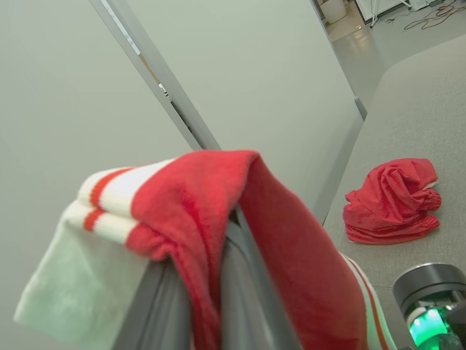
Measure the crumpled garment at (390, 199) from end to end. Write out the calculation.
Physical size ≈ 13.9 cm
Endpoints: (384, 163), (398, 243)
Apparent size = sqrt((398 - 384)^2 + (243 - 163)^2) = 81 px
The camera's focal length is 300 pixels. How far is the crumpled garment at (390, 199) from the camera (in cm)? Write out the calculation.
Depth = focal length * physical size / apparent size = 300 * 13.9 / 81 = 51.5 cm
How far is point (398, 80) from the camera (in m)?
1.039
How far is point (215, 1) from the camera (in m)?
0.884
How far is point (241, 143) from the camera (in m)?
0.866
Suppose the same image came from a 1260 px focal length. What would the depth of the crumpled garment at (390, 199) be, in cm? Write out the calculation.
Depth = focal length * physical size / apparent size = 1260 * 13.9 / 81 = 216.2 cm
